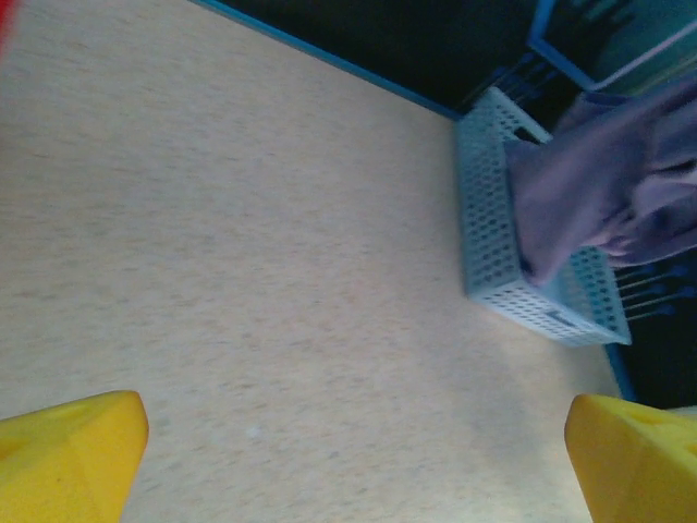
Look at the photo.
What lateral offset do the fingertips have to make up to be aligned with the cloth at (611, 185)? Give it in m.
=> 0.256 m right.
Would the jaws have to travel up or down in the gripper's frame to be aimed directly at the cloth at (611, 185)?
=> Down.
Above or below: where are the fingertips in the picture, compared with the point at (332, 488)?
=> Above.
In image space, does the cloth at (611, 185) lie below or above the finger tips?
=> Above.
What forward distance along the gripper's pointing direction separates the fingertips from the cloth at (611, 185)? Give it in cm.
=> About 34.7 cm.
